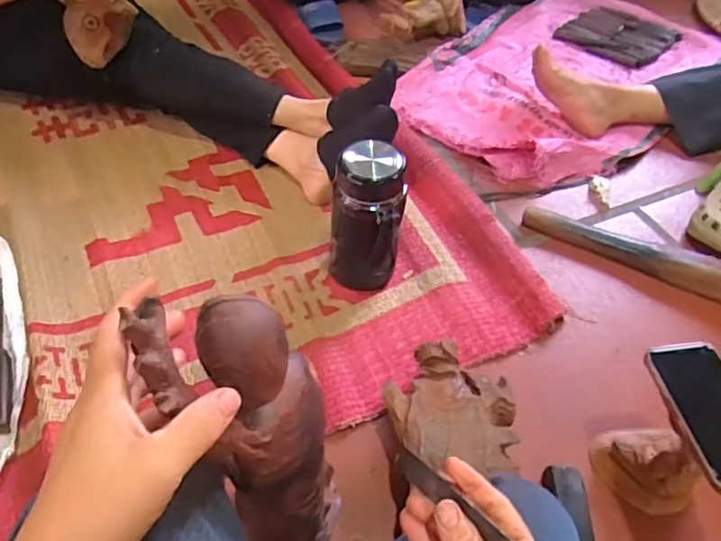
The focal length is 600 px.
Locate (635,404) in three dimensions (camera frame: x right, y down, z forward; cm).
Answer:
(37.1, 18.1, 80.6)

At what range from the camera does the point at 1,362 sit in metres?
0.745

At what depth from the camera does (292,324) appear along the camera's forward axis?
0.818 m

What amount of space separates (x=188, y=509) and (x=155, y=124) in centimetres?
88.0

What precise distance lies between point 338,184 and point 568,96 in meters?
0.558

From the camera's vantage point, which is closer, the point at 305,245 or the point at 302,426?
the point at 302,426

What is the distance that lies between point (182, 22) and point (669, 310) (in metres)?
1.107

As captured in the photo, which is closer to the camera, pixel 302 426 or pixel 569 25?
pixel 302 426

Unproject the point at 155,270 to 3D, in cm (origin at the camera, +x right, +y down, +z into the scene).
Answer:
(-29.7, -0.1, 86.5)

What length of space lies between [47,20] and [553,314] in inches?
34.67

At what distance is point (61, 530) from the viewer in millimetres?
253

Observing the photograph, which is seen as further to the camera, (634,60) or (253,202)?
(634,60)

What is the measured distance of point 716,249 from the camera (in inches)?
36.20

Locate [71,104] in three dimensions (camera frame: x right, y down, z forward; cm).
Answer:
(-53.7, -30.9, 111.2)

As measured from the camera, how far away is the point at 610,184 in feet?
3.460

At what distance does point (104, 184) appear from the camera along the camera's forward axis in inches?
38.36

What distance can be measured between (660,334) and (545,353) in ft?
0.629

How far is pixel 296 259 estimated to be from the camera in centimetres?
90.7

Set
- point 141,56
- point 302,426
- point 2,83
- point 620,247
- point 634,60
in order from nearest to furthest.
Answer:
1. point 302,426
2. point 620,247
3. point 141,56
4. point 2,83
5. point 634,60

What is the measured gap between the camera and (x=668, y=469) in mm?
627

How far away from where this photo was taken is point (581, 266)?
0.894 m

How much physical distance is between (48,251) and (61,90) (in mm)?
359

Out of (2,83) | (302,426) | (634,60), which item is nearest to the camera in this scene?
(302,426)
